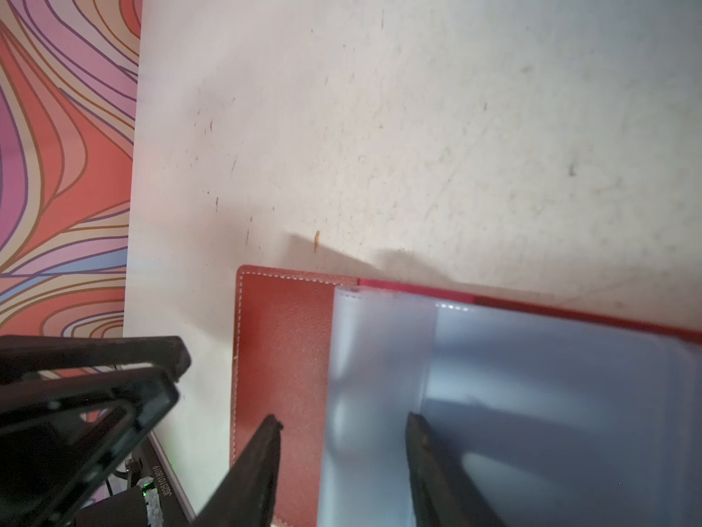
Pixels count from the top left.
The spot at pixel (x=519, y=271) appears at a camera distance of 3 inches.
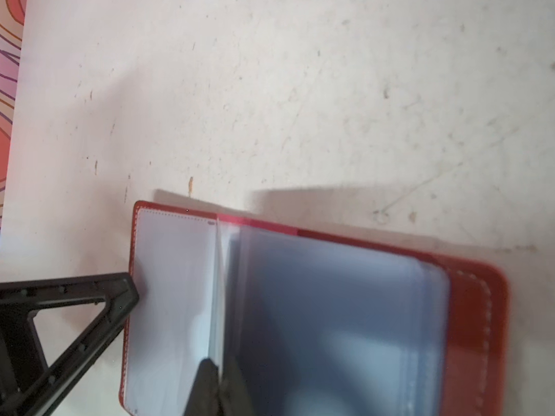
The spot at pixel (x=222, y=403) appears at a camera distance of 3 inches.
